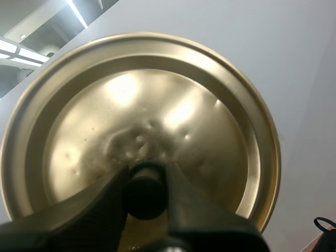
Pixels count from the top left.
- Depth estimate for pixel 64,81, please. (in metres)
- The camera is 0.152 metres from pixel 64,81.
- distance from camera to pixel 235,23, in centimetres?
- That's 41.9 centimetres.
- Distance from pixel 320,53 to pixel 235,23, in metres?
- The distance is about 0.223 metres.
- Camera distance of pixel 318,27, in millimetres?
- About 458 millimetres from the camera.
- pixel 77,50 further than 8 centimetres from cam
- yes
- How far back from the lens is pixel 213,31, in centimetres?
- Somewhere near 41.2 centimetres.
